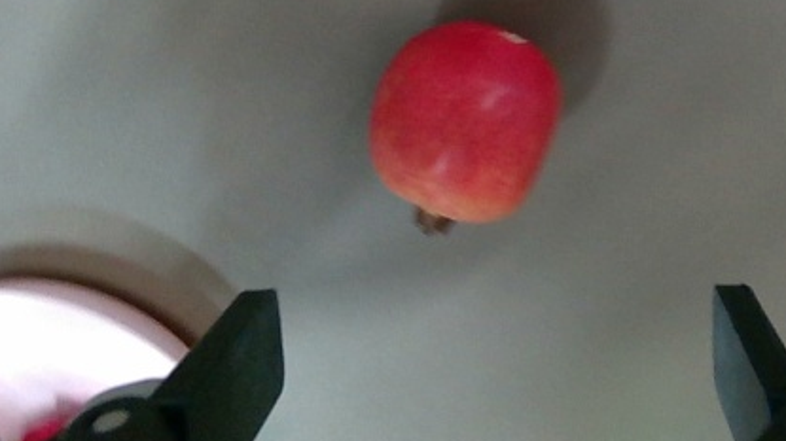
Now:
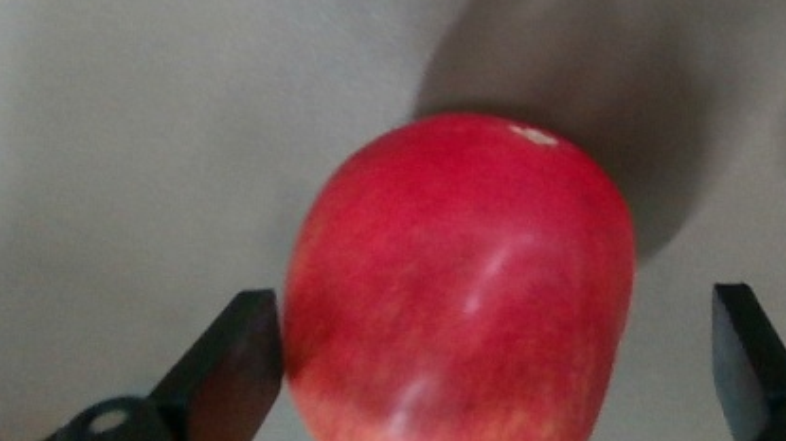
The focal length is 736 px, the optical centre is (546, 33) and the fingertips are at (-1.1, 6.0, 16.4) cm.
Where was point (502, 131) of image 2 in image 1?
[496, 34]
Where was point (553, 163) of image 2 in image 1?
[523, 53]
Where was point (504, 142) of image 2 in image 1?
[497, 40]
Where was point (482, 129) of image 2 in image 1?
[485, 33]
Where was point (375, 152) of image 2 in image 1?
[428, 39]
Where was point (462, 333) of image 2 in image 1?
[473, 129]
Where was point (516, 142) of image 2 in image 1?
[503, 41]
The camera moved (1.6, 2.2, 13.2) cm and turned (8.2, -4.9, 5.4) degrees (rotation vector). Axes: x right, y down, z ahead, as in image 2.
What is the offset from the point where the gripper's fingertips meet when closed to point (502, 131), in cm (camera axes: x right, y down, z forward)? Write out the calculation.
Match in image 1: (496, 34)
Lens distortion: small
Without the rotation = (496, 34) rotated by (-8.2, 4.9, -5.4) degrees = (564, 142)
Parallax in x = 564 - 502 = 62 px
Pixels from centre = 564 - 546 = 18 px
Depth = (focal length · move right - pixels from centre · move ahead) / parallax = (736 · 1.6 - 18 · 13.2) / 62 = (1177.6 - 237.6) / 62 = 940 / 62 = 15.2 cm
Right of the camera = (x - centre x) · depth / focal length = (502 - 546) · 15.2 / 736 = -0.9 cm
Down from the camera = (y - centre y) · depth / focal length = (131 - 33) · 15.2 / 736 = 2.0 cm
Offset = (right, down, depth) - fingertips = (-0.9, 2.0, 15.2) - (-1.1, 6.0, 16.4) = (0.2, -4.0, -1.2) cm
Between the fingers? no
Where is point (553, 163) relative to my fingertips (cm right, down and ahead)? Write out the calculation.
Match in image 1: (523, 53)
Lens distortion: small
Without the rotation = (523, 53) rotated by (-8.2, 4.9, -5.4) degrees = (593, 159)
Parallax in x = 593 - 553 = 40 px
Pixels from centre = 593 - 546 = 47 px
Depth = (focal length · move right - pixels from centre · move ahead) / parallax = (736 · 1.6 - 47 · 13.2) / 40 = (1177.6 - 620.4) / 40 = 557.2 / 40 = 13.9 cm
Right of the camera = (x - centre x) · depth / focal length = (553 - 546) · 13.9 / 736 = 0.1 cm
Down from the camera = (y - centre y) · depth / focal length = (163 - 33) · 13.9 / 736 = 2.5 cm
Offset = (right, down, depth) - fingertips = (0.1, 2.5, 13.9) - (-1.1, 6.0, 16.4) = (1.2, -3.5, -2.5) cm
Between the fingers? no
